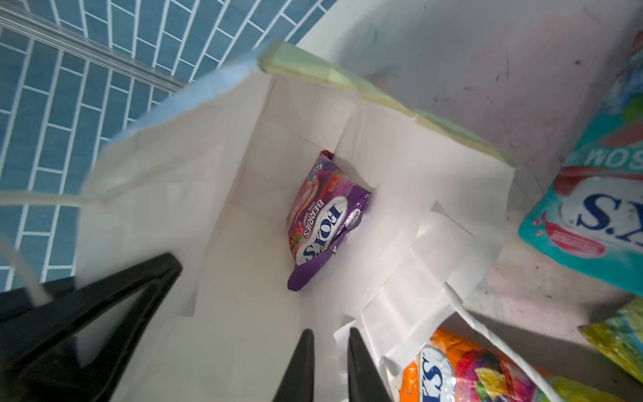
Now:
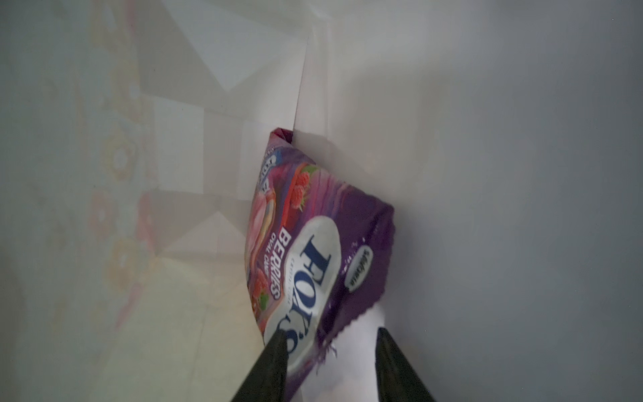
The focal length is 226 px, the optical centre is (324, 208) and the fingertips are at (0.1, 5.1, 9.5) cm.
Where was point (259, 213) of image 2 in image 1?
[306, 192]
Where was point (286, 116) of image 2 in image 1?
[331, 145]
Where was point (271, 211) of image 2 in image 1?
[315, 191]
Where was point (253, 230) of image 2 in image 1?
[300, 201]
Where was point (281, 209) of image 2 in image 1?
[320, 190]
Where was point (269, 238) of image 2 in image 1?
[311, 204]
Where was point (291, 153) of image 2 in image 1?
[331, 165]
